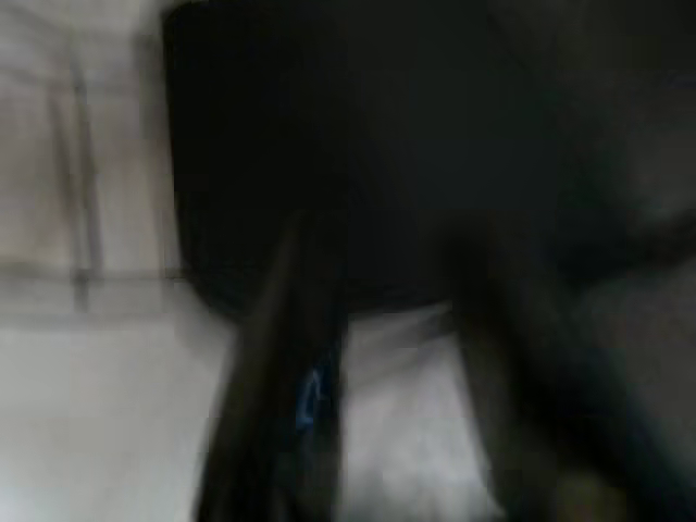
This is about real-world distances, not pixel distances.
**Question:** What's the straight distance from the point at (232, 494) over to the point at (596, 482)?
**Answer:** Approximately 0.092 m.

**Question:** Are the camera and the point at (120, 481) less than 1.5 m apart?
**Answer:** yes

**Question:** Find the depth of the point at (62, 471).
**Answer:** About 0.621 m from the camera.

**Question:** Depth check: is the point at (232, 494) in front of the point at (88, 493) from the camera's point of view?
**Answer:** yes

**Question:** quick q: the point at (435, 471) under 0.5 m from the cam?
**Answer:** no

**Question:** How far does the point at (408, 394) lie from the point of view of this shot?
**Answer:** Its depth is about 0.682 m.

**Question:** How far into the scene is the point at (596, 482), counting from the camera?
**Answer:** The camera is 0.110 m from the point at (596, 482).

